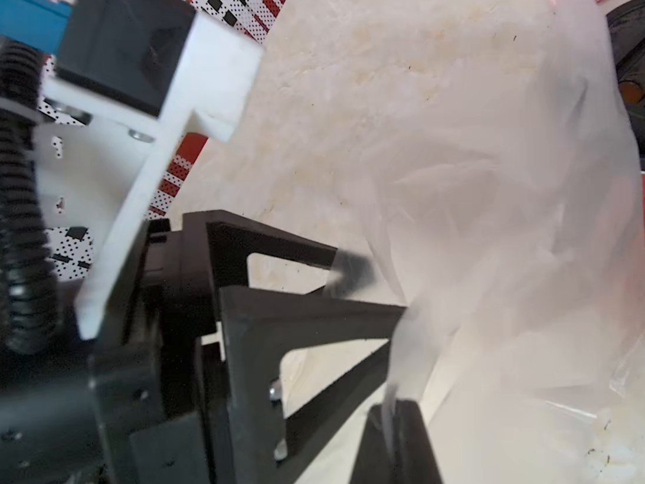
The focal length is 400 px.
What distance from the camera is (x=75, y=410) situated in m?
0.131

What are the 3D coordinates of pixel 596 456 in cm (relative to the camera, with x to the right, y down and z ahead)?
(19.4, 14.2, 26.1)

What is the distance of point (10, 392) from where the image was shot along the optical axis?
5.06 inches

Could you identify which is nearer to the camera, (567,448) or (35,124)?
(35,124)

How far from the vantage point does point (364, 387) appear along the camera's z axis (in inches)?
6.07

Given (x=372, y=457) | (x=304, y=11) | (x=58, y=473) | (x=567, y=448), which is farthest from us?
(x=304, y=11)

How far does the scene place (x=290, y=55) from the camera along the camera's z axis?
2.038ft

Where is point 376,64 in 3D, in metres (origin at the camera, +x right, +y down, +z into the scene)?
(0.074, -0.221, 0.510)

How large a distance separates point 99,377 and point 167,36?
85 mm

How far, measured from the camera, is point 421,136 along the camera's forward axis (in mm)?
410

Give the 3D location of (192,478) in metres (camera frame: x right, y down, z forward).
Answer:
(-0.035, 0.062, 0.125)

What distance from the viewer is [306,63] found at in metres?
0.590

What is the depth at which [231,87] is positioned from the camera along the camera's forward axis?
12.0 cm

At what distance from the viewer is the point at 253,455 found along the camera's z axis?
0.128 metres

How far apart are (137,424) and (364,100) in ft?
1.476

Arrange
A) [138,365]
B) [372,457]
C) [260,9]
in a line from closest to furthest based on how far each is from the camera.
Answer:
[372,457]
[138,365]
[260,9]

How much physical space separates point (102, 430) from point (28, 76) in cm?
9.1

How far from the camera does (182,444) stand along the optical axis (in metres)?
0.122

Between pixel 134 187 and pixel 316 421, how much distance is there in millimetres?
93

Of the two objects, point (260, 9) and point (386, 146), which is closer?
point (386, 146)

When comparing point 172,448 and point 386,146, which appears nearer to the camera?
point 172,448

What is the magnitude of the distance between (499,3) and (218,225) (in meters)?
0.440

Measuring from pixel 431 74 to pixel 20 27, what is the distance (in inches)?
16.68
